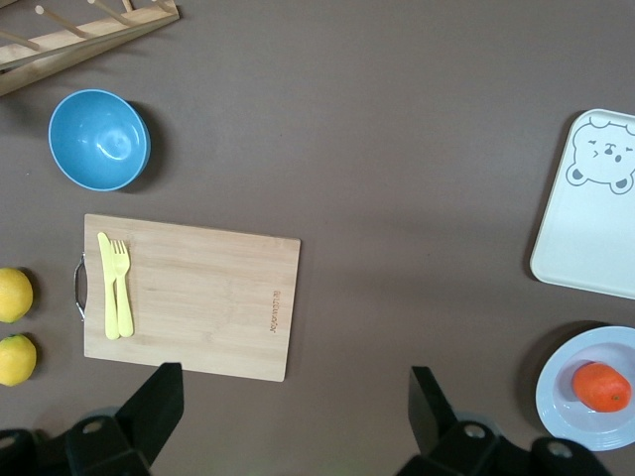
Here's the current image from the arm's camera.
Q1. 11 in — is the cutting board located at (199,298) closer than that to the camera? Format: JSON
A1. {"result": false}

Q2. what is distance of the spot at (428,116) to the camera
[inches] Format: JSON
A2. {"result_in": 22.1}

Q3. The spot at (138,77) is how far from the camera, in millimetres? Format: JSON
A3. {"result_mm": 553}

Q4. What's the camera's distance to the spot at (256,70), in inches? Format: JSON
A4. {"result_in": 21.7}

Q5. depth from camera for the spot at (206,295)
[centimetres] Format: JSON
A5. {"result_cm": 60.1}

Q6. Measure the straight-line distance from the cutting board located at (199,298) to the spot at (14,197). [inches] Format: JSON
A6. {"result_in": 12.7}

